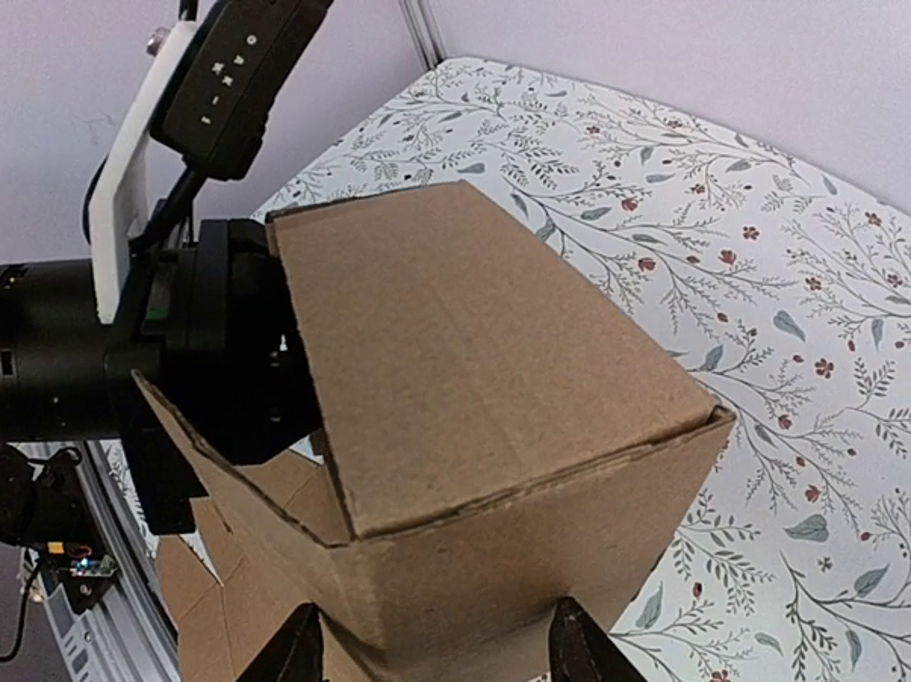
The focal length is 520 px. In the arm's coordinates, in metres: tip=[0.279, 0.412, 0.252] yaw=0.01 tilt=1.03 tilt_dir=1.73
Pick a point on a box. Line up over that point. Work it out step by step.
Box: pixel (522, 449)
Where the gripper would land: (434, 625)
Offset right in the picture ≈ 0.023 m
Offset up in the picture ≈ 0.020 m
Picture right, in the arm's axes = (cos(yaw), sin(yaw)) = (cos(0.01), sin(0.01)) = (1.000, 0.010)
Picture up, in the arm's axes = (-sin(yaw), cos(yaw)) = (-0.010, 1.000)
Move = offset right · picture right + offset up · picture up = 0.023 · (1.000, 0.010) + 0.020 · (-0.010, 1.000) = (0.023, 0.020) m
Target = tip + move = (0.279, 0.412) + (0.023, 0.020) = (0.302, 0.432) m
Length of the move = √(0.023² + 0.020²) = 0.030 m
Already lined up (within 0.02 m)? 0.030 ≥ 0.02, so no
